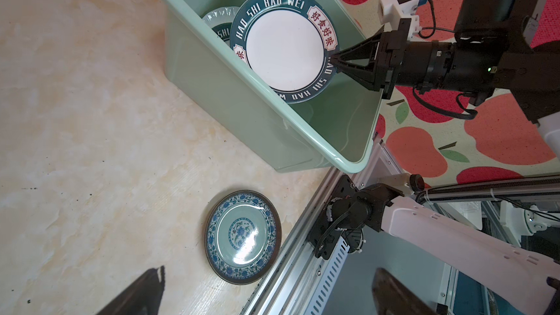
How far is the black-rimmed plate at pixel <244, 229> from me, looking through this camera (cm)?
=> 41.0 cm
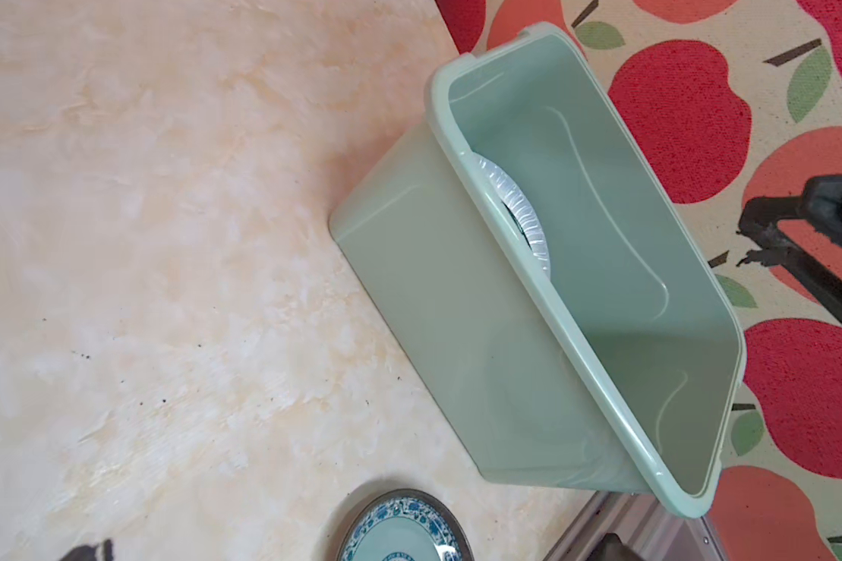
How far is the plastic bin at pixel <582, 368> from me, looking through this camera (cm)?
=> 34.9 cm
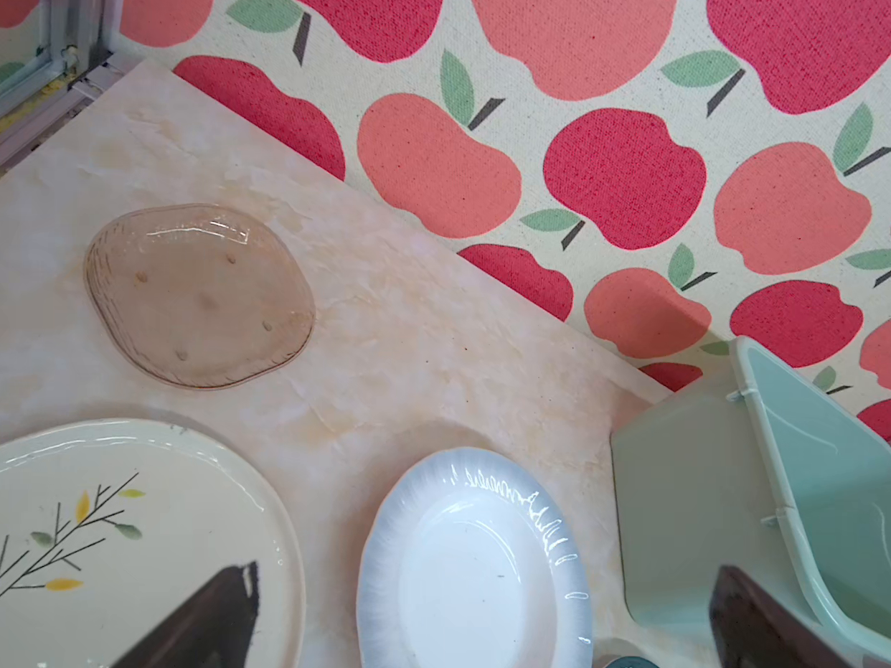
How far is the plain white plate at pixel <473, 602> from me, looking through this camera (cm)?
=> 38.8 cm
